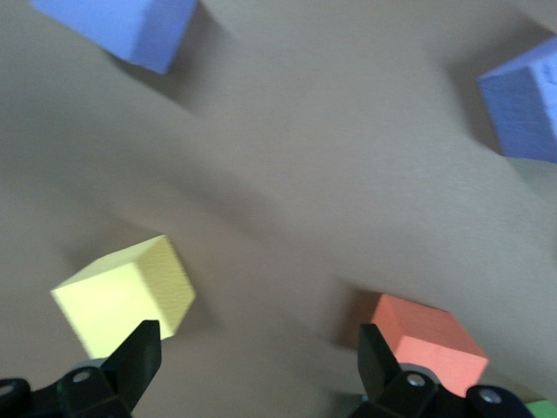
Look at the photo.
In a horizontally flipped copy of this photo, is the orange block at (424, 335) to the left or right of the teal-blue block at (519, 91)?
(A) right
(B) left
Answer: (A) right
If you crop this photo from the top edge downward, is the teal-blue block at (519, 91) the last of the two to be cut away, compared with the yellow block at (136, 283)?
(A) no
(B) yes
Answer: (A) no
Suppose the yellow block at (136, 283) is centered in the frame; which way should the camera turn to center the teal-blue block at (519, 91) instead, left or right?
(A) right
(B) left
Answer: (A) right
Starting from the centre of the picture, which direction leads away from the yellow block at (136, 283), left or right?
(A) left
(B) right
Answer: (B) right
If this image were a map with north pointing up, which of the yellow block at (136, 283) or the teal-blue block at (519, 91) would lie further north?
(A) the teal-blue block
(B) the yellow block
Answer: (A) the teal-blue block
